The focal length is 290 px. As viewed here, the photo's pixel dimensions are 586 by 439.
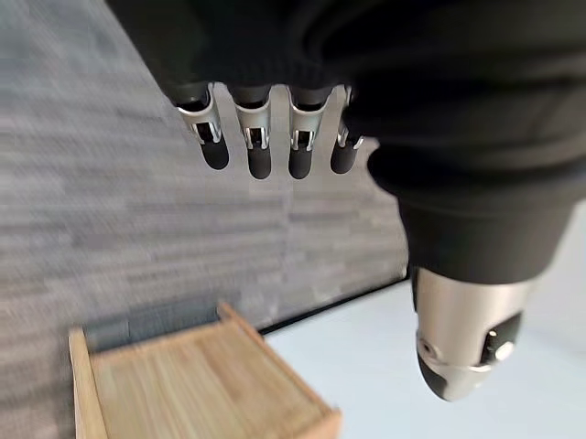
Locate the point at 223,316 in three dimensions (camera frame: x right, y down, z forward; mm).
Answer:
(-202, 217, 766)

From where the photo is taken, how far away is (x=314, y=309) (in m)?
1.023

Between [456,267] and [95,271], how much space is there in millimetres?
693

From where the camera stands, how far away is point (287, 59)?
0.215ft

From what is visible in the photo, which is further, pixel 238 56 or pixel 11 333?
pixel 11 333

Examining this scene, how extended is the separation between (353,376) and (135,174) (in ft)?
2.234

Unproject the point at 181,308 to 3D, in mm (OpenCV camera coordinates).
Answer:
(-295, 183, 719)

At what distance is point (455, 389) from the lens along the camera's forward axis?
0.275 ft

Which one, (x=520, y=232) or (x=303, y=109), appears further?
(x=303, y=109)

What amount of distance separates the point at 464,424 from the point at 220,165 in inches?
29.41

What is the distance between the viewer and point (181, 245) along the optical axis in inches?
26.88

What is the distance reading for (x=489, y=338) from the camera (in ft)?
0.235

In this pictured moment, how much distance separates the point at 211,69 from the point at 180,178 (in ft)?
2.059

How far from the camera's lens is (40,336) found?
55.5 centimetres

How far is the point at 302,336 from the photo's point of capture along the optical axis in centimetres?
85.2

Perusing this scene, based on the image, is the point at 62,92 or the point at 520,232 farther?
the point at 62,92

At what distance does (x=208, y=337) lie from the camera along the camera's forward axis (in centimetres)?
62.4

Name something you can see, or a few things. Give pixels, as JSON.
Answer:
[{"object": "stand", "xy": [201, 376]}]
